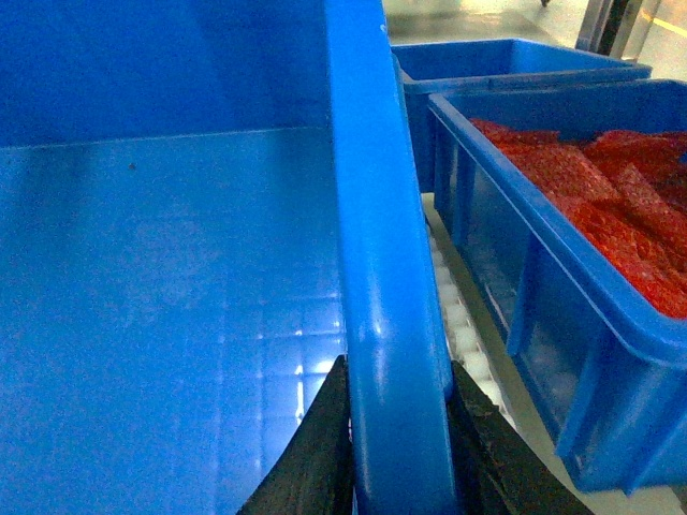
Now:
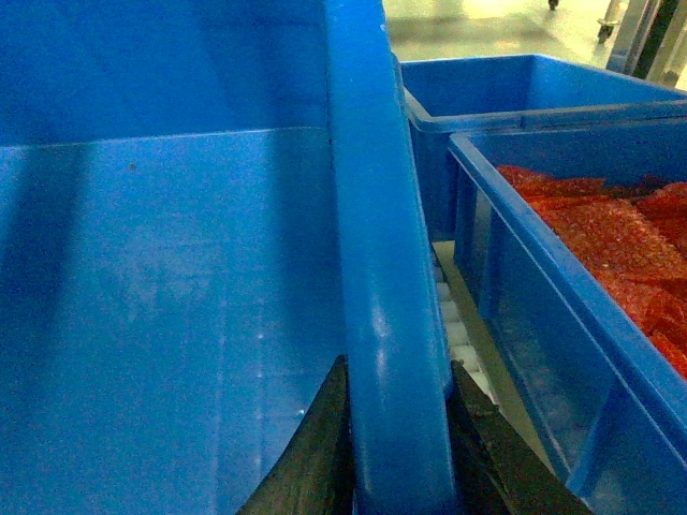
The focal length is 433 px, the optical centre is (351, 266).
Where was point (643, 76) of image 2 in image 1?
[606, 53]
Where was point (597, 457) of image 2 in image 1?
[525, 306]
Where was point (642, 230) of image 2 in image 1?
[583, 167]
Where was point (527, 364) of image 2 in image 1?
[486, 267]
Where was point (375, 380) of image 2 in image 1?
moved
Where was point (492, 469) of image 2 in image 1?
on the gripper
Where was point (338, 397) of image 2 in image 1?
on the gripper
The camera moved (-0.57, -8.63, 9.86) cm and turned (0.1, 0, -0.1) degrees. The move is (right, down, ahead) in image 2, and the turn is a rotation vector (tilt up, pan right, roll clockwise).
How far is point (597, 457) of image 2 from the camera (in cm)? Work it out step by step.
In image 1: (525, 306)
Lens distortion: small
With the camera's turn undone = (525, 306) rotated by (-0.1, 0, 0.1) degrees = (525, 307)
Disparity in y = 307 - 457 = -150 px
Pixels from centre = 307 - 266 = 41 px
Depth = (focal length * move down - pixels from centre * move ahead) / disparity = (433 * (-8.63) - 41 * 9.86) / (-150) = (-3736.79 - 404.26) / (-150) = -4141.05 / (-150) = 27.6 cm
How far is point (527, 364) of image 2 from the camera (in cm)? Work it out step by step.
In image 1: (486, 267)
Lens distortion: small
With the camera's turn undone = (486, 267) rotated by (-0.1, 0, 0.1) degrees = (486, 268)
Disparity in y = 268 - 364 = -96 px
Pixels from centre = 268 - 266 = 2 px
Depth = (focal length * move down - pixels from centre * move ahead) / disparity = (433 * (-8.63) - 2 * 9.86) / (-96) = (-3736.79 - 19.72) / (-96) = -3756.51 / (-96) = 39.1 cm
